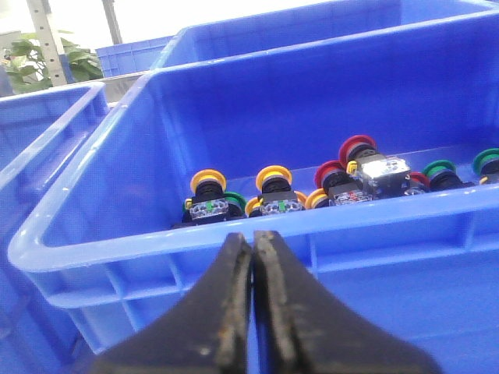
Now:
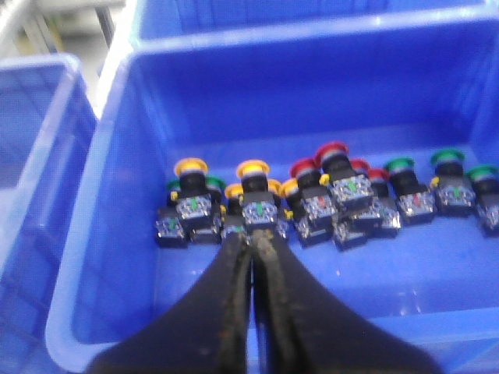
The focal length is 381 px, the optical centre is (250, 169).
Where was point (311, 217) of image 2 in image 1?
hidden
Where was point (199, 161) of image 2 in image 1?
[217, 173]
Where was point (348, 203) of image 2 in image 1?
[382, 182]
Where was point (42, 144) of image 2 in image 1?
[54, 126]
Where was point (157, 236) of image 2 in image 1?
hidden
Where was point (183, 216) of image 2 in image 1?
[197, 218]
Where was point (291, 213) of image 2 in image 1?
hidden
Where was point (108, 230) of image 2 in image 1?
[108, 191]
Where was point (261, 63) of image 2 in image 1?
[277, 77]
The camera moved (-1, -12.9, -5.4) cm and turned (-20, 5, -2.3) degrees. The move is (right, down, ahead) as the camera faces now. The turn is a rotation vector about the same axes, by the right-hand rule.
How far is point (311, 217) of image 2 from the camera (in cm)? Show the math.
Match in image 1: hidden, so can't triangulate
Depth by eye ≈ 39.0 cm
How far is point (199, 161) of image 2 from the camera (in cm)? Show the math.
Match in image 1: (217, 173)
Lens distortion: small
Corrected for the turn = (217, 173) rotated by (20, -5, 2.3) degrees = (182, 32)
Disparity in y = 32 - 161 = -129 px
Pixels from centre = 32 - 169 = -137 px
Depth = (focal length * move down - pixels from centre * move ahead) / disparity = (381 * (-12.9) - (-137) * (-5.4)) / (-129) = (-4914.9 - 739.8) / (-129) = -5654.7 / (-129) = 43.8 cm
